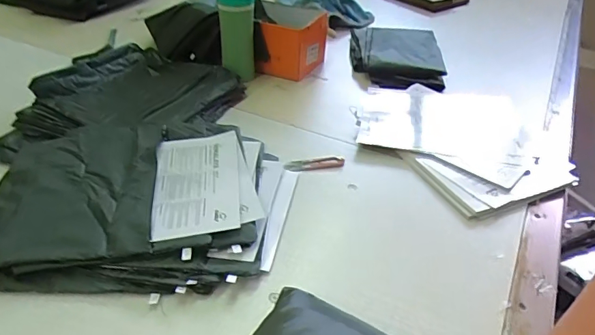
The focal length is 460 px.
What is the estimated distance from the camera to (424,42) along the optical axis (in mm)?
1195

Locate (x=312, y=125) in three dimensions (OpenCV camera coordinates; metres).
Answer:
(0.029, -0.078, 0.851)

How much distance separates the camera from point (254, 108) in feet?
2.939

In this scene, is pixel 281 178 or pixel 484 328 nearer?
pixel 484 328

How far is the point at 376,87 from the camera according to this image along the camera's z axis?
100.4 cm

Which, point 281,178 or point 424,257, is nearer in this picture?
point 424,257

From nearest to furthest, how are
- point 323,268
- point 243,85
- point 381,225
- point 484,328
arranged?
1. point 484,328
2. point 323,268
3. point 381,225
4. point 243,85

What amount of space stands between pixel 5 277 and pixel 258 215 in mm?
305

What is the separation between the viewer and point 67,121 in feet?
2.592

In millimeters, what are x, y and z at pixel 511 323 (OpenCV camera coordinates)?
(243, 177, 520)

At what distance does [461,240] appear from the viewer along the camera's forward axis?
634mm

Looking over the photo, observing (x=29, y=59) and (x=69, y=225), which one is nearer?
(x=69, y=225)

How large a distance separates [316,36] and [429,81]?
0.272 metres

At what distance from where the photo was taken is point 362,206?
678 millimetres

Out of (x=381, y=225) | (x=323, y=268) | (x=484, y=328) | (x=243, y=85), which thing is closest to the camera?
(x=484, y=328)

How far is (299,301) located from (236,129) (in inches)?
14.54

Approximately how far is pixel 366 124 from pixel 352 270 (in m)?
0.337

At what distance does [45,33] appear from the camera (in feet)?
3.995

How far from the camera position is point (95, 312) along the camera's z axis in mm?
505

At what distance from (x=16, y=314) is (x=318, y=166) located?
454mm

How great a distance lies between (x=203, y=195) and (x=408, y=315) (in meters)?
0.311

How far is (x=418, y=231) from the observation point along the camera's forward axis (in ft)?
2.123

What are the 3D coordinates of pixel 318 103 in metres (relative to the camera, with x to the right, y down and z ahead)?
(0.041, -0.126, 0.903)
